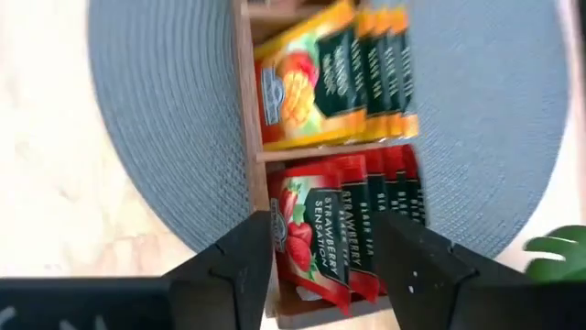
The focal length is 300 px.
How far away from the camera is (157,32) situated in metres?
0.19

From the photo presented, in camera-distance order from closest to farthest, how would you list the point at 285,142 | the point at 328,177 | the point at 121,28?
the point at 328,177, the point at 285,142, the point at 121,28

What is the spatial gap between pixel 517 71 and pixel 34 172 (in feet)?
1.14

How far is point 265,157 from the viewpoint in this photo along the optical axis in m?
0.14

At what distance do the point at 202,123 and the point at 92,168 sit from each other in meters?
0.07

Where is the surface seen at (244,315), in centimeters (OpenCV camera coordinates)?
(-1.2, 3.4, 6.9)

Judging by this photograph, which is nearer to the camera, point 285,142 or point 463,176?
point 285,142

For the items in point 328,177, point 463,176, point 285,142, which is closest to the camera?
point 328,177

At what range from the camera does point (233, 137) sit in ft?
0.64

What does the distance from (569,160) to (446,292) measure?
0.885 feet

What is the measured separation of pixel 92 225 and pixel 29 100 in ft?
0.26

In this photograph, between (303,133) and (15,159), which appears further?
(15,159)

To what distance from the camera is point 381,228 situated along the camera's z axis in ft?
0.32

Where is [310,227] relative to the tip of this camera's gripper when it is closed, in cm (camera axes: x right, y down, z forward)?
(-0.4, 0.9, 2.7)

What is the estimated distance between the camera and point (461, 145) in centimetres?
22.8

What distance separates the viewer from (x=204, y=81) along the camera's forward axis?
0.19 m

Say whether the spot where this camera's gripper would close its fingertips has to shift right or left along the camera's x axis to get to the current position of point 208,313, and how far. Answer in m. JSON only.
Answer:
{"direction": "left", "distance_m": 0.024}

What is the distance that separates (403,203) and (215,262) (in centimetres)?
8.9

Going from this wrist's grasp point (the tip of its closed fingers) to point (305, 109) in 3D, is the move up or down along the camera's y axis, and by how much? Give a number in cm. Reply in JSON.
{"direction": "up", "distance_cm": 4.6}

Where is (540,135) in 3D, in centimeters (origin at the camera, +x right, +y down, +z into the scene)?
(20.2, -2.6, 24.5)

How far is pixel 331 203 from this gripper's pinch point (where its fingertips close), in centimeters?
2.1

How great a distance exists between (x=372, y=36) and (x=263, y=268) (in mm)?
101

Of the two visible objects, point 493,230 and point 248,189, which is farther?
point 493,230

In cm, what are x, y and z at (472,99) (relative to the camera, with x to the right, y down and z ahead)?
(13.9, -5.3, 23.3)

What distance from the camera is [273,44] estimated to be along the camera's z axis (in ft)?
0.52

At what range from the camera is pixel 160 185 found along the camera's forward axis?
0.18 metres

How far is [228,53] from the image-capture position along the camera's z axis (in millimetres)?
195
